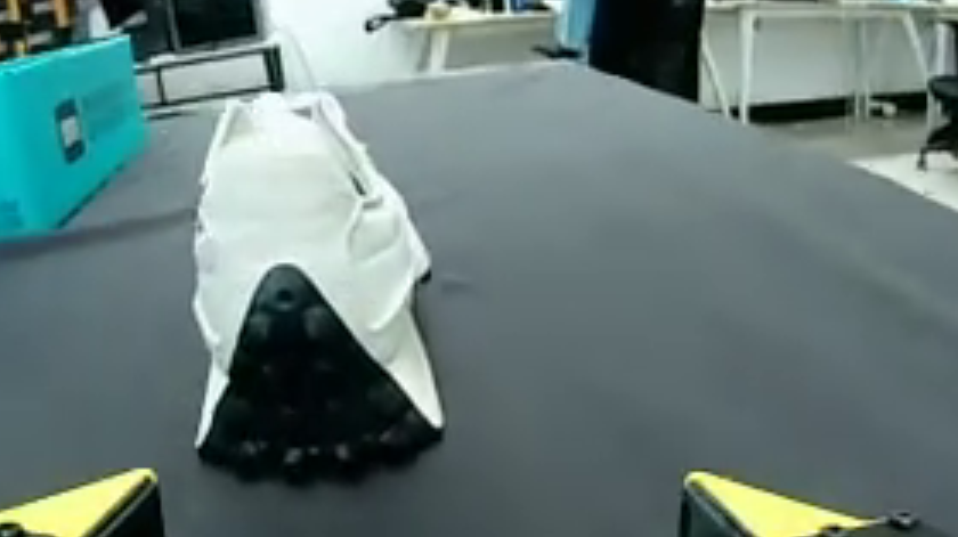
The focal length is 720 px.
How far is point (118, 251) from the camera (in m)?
0.486
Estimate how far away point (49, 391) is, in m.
0.305
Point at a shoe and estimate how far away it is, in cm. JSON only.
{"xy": [313, 261], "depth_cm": 23.4}
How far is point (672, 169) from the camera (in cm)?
55.3
